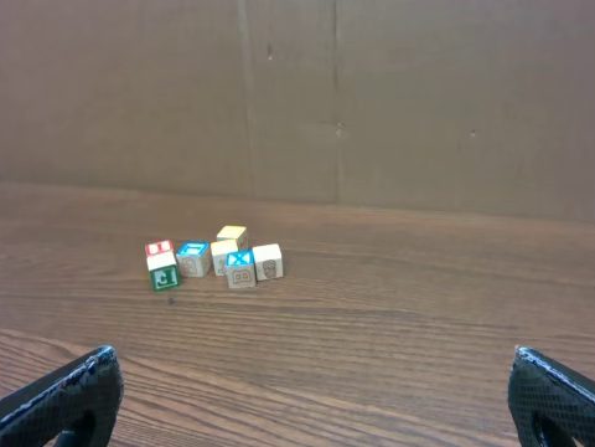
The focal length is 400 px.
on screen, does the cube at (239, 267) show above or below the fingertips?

above

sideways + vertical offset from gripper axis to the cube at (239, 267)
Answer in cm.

left: 8.2 cm; down: 15.7 cm

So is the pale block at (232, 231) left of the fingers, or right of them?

left

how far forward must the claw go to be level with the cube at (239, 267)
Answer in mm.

~307 mm

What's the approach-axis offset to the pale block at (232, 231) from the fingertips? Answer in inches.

~15.3 in

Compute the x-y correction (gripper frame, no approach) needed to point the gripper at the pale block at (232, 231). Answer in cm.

left: 10.5 cm; down: 15.3 cm

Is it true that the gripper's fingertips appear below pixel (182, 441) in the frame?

no

